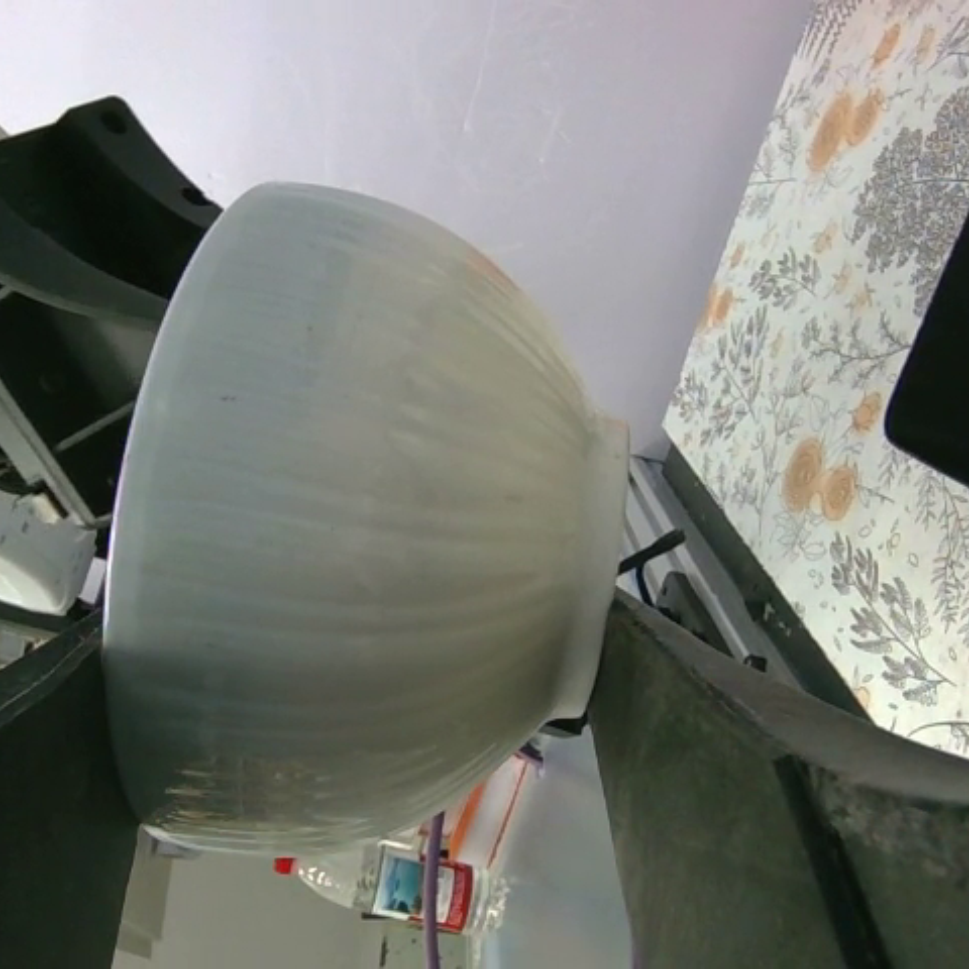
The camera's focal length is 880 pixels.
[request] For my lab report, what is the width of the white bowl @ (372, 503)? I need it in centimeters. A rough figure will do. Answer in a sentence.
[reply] The width across the white bowl @ (372, 503) works out to 7 centimetres.
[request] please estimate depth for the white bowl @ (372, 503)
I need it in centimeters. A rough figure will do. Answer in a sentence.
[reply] From the viewpoint of this photo, the white bowl @ (372, 503) is 11 centimetres away.
